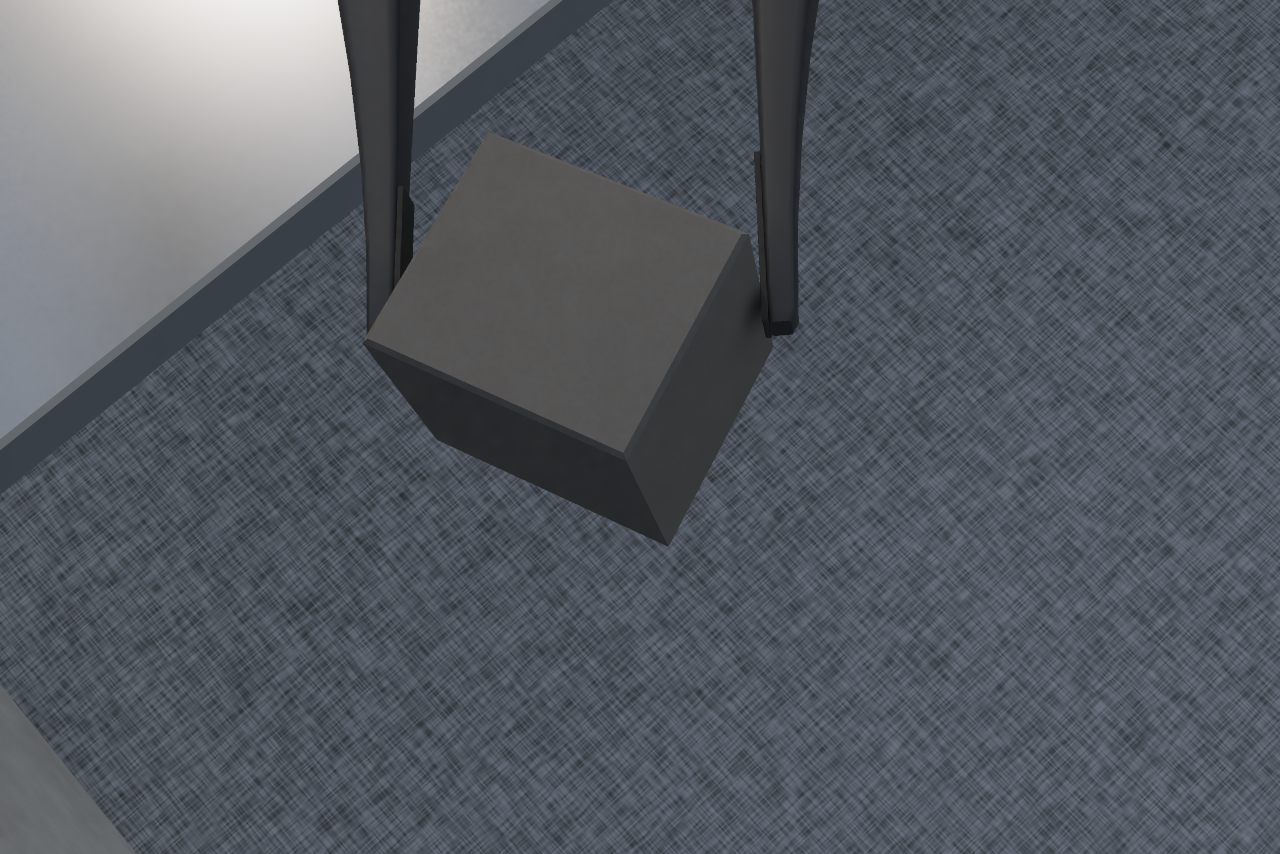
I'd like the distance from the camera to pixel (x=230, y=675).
approximately 118.4 centimetres
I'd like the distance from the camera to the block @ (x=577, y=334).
approximately 22.5 centimetres
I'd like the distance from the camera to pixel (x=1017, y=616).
approximately 119.4 centimetres
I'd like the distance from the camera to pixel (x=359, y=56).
approximately 26.3 centimetres
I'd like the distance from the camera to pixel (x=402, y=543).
approximately 121.1 centimetres
